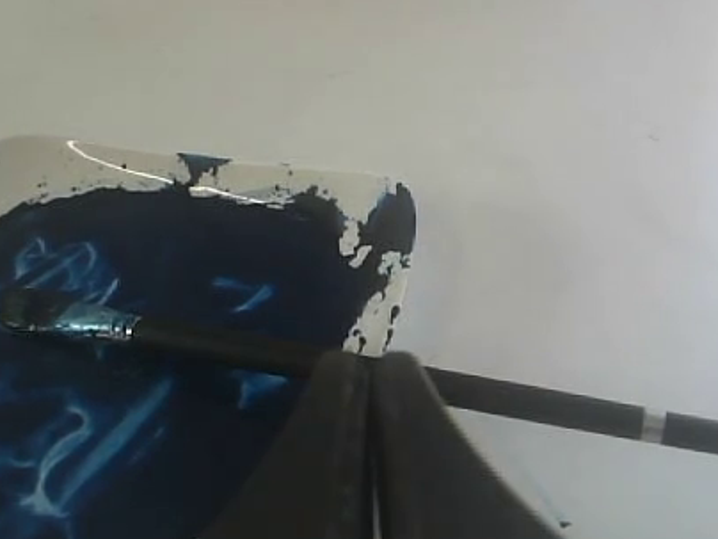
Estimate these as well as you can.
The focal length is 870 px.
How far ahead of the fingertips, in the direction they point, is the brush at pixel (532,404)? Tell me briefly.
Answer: Roughly 0.156 m ahead of the tips.
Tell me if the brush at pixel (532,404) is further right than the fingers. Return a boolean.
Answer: True
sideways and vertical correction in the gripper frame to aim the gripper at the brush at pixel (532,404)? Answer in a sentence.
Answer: It's 0.062 m right and 0.103 m down in the gripper's frame.
